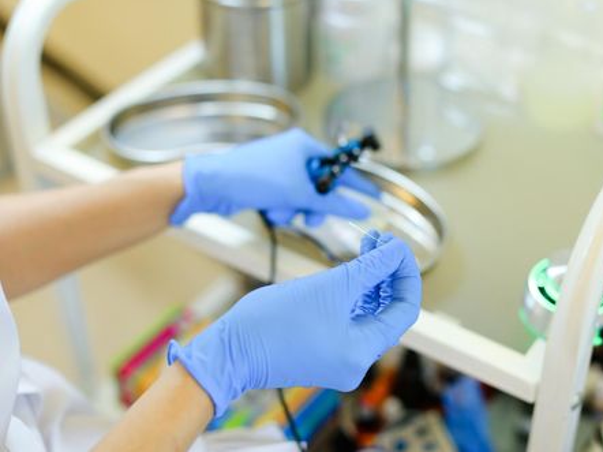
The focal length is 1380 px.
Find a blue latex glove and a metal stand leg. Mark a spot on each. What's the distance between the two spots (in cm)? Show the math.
Blue latex glove: at (307, 328), depth ~ 94.8 cm
Metal stand leg: at (77, 331), depth ~ 135.1 cm
Difference across the image ~ 24.2 cm
Depth difference = 135.1 - 94.8 = 40.3 cm
Distance = sqrt(difference across the image**2 + depth difference**2) = sqrt(24.2**2 + 40.3**2) = 47.0 cm
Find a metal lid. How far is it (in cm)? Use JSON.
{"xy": [199, 119], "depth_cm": 127.2}
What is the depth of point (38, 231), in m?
1.08
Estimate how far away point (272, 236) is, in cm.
109.5
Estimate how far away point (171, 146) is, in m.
1.25
